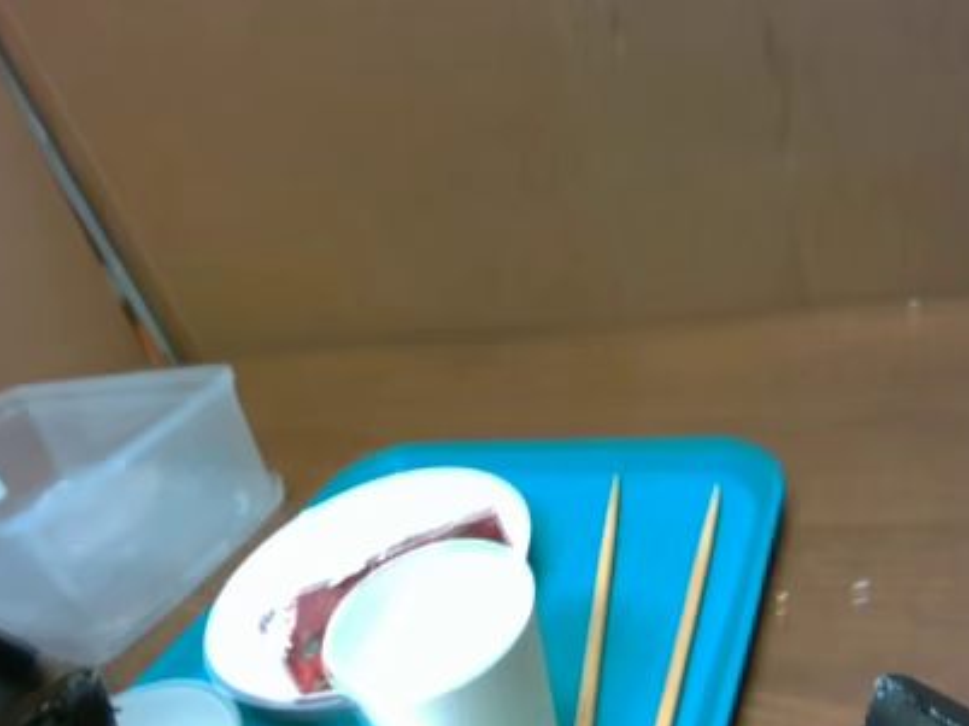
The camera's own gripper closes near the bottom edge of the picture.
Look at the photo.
Q: How much do the fingers need to go left or right to get in line with the cup at (442, 662) in mm?
A: 16 mm left
Q: How far are the fingers' ends from the chopsticks at (596, 628)?
Options: 531 mm | 272 mm
A: 272 mm
Q: Check whether the plate at (384, 519) lies right of the TCP.
Options: Yes | No
A: No
Q: After going 90 mm forward, am I still short of the cup at (442, 662)?
Options: No | Yes
A: Yes
